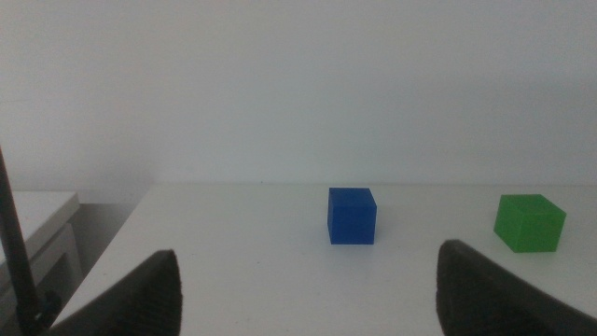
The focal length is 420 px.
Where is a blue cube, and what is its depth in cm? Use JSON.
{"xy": [352, 217], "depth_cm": 48.5}
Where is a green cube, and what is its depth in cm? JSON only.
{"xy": [528, 224], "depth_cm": 47.2}
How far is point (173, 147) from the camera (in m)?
0.641
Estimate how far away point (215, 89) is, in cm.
60.6
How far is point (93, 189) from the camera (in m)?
0.669
